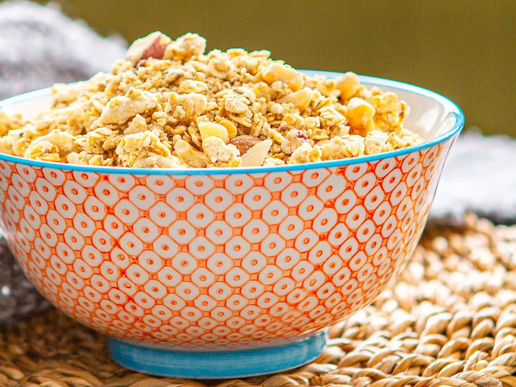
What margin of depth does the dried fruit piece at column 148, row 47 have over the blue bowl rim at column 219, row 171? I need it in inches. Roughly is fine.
3 inches
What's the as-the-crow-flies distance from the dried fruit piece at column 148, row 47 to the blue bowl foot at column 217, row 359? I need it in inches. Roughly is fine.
4 inches
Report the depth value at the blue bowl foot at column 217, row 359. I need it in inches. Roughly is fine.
18 inches
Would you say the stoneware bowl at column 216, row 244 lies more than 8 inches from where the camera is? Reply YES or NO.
YES
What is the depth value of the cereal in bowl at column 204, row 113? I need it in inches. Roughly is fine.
18 inches
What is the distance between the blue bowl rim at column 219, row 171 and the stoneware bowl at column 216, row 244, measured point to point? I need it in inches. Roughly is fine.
1 inch
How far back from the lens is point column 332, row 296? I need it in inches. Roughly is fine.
18 inches
